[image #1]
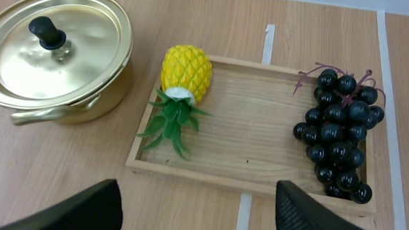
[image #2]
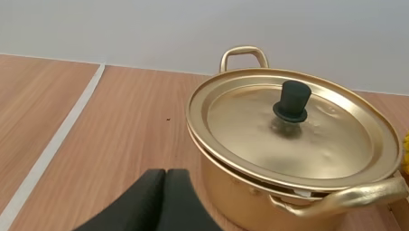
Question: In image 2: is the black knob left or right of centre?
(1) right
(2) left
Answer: 1

